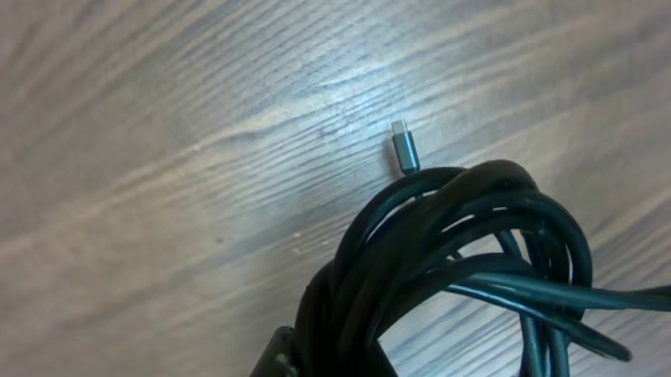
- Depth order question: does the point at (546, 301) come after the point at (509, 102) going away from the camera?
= no
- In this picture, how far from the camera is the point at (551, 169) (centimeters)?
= 29.0
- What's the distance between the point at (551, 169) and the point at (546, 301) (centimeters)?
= 20.7
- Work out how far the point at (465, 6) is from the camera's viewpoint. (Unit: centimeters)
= 29.0
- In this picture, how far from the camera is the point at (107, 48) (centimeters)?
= 29.1
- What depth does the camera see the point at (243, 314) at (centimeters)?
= 29.0
